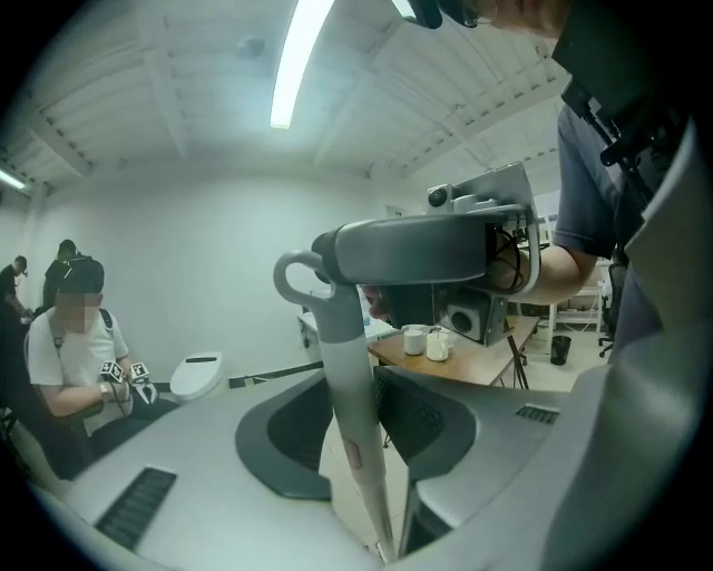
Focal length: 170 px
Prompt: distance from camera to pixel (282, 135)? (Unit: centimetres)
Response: That's 163.0 centimetres.

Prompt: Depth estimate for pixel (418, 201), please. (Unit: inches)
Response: The camera is 114.2 inches from pixel (418, 201).

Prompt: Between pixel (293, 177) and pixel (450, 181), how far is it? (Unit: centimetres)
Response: I'd say 311.9 centimetres.

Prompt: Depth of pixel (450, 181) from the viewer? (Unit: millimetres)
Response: About 2943 millimetres.

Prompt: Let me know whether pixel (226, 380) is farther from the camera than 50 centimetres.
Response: Yep.

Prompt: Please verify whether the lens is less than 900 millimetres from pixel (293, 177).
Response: Nope.

